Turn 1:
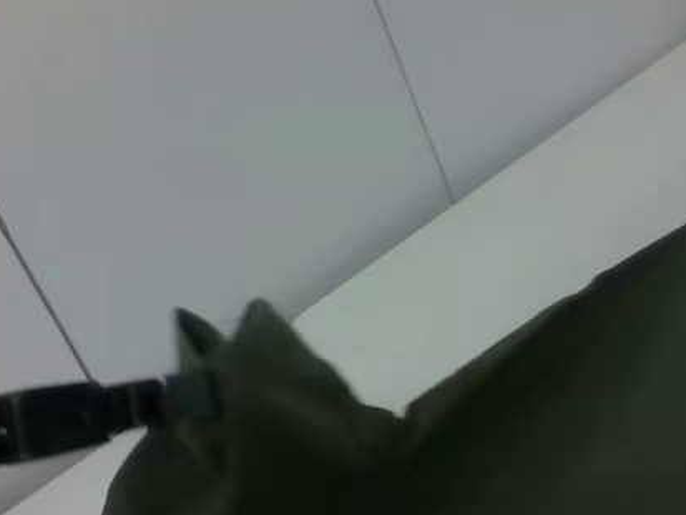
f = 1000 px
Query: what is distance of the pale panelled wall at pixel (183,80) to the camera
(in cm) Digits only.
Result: 81.5
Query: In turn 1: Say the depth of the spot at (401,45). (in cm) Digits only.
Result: 92.7
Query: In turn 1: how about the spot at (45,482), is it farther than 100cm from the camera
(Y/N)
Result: N
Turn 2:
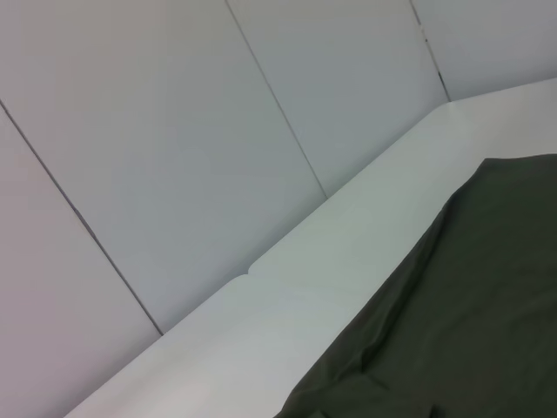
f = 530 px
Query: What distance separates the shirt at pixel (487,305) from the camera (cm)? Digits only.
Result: 48.2
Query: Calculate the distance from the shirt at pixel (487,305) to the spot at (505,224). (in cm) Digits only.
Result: 14.0
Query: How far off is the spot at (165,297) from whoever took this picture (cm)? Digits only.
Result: 82.6
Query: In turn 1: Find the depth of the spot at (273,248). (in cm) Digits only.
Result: 87.7
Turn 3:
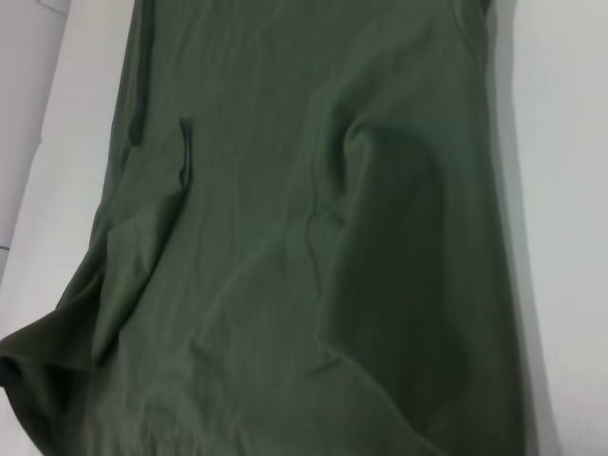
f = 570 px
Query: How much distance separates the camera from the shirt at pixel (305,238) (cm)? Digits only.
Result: 31.3
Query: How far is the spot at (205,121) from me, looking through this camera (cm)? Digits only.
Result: 45.0
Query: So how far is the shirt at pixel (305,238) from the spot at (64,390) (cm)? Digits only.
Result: 31.7
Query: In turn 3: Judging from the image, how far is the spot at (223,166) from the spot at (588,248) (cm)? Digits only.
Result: 26.2
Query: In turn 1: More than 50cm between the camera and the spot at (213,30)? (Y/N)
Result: Y
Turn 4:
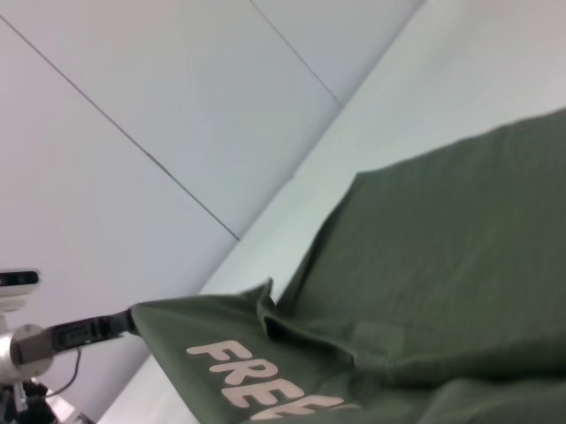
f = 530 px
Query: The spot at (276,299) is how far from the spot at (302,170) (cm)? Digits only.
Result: 42.6
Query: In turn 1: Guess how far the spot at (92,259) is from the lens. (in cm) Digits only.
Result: 79.0
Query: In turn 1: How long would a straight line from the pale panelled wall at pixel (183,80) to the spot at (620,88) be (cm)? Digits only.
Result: 48.7
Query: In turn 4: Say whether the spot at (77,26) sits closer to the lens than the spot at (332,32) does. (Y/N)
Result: Y
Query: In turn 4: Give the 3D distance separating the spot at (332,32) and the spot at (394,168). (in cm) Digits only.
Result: 60.8
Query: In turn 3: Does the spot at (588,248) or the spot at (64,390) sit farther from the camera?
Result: spot at (64,390)
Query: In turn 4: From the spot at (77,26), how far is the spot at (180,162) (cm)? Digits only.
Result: 28.4
